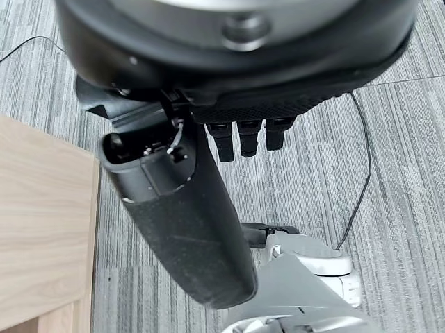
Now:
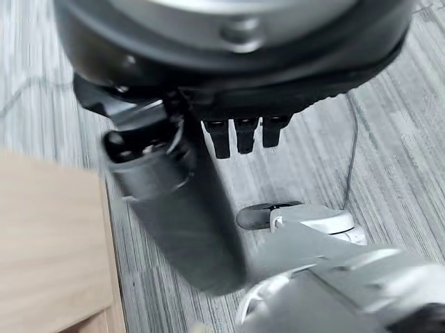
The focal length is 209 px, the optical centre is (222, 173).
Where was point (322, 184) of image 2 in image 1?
[326, 220]
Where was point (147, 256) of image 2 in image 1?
[131, 253]
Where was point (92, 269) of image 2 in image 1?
[69, 258]
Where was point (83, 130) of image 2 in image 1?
hidden
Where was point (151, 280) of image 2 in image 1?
[129, 280]
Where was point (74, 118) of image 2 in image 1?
hidden
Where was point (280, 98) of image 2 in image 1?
on the gripper
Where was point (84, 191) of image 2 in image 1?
[77, 171]
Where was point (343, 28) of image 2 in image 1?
on the gripper
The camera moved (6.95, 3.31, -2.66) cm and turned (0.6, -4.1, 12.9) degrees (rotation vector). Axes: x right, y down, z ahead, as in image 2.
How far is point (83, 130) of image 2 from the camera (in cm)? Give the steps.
In image 1: hidden, so can't triangulate
Depth by eye ≈ 80.9 cm
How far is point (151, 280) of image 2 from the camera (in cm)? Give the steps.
In image 1: (129, 280)
Lens distortion: small
Without the rotation = (129, 280) rotated by (-0.6, 4.1, -12.9) degrees = (171, 296)
Shift in x = 171 - 151 = 20 px
Pixels from centre = 171 - 222 = -51 px
Depth = (focal length × move right - pixels from centre × move ahead) / shift = (209 × 6.95 - (-51) × (-2.66)) / 20 = (1452.55 - 135.66) / 20 = 1316.89 / 20 = 65.8 cm
